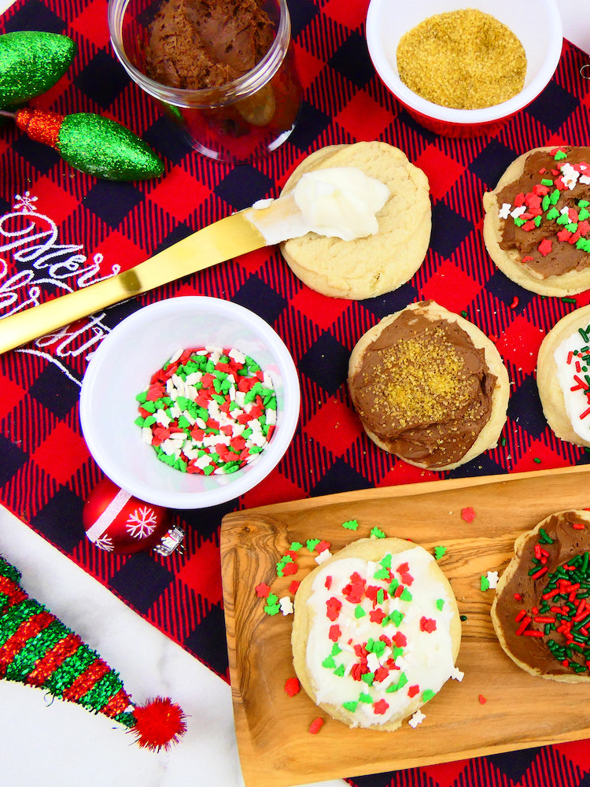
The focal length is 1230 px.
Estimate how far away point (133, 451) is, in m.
0.57
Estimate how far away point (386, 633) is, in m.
0.57
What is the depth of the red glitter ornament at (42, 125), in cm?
58.9
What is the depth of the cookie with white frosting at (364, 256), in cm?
60.8
